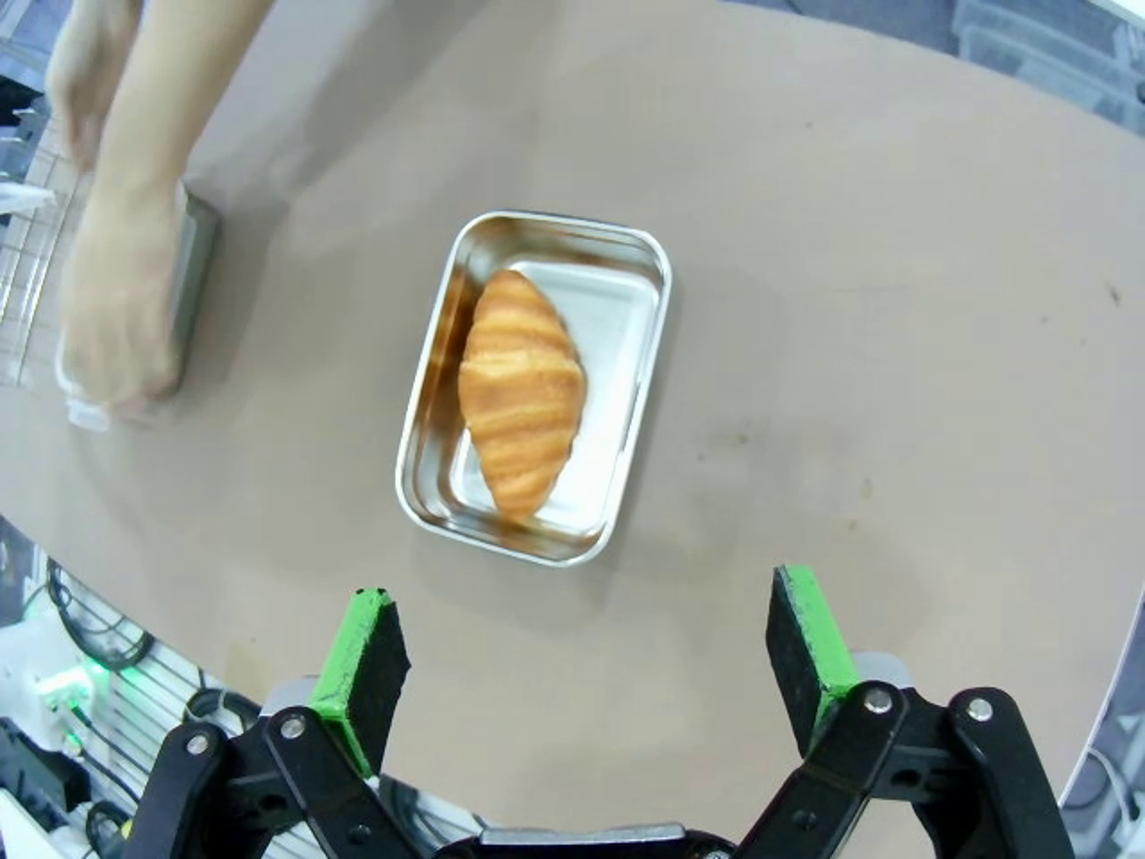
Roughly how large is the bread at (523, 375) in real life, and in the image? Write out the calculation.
Real size ≈ 12.4 cm
Edge pixels: (495, 501), (543, 293)
Size in the image = √((543 − 495)² + (501 − 293)²) = 213 px
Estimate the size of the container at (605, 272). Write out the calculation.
Real size ≈ 19.0 cm
Edge pixels: (492, 550), (571, 219)
Size in the image = √((571 − 492)² + (550 − 219)²) = 340 px
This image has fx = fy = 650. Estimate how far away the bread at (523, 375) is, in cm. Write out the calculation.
Distance from the camera = focal length × real size / size in the image = 650 × 12.4 / 213 = 37.8 cm
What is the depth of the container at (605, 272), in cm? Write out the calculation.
Distance from the camera = focal length × real size / size in the image = 650 × 19.0 / 340 = 36.3 cm
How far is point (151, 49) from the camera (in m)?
0.261
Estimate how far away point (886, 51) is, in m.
0.353
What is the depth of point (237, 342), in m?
0.455
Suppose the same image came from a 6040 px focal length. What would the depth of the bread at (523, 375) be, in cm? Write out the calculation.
Distance from the camera = focal length × real size / size in the image = 6040 × 12.4 / 213 = 351.6 cm
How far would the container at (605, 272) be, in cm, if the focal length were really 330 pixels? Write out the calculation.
Distance from the camera = focal length × real size / size in the image = 330 × 19.0 / 340 = 18.4 cm
